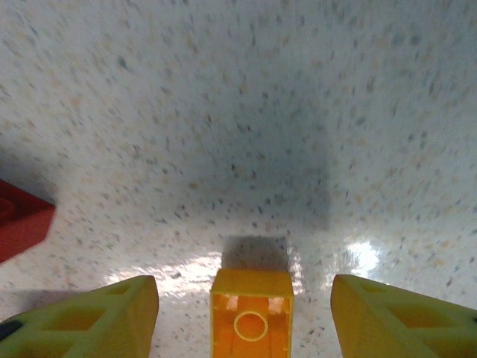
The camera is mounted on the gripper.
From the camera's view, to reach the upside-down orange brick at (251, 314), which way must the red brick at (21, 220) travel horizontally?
Right
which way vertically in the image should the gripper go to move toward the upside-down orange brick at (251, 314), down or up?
Down
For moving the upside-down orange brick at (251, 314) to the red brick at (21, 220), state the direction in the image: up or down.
Up
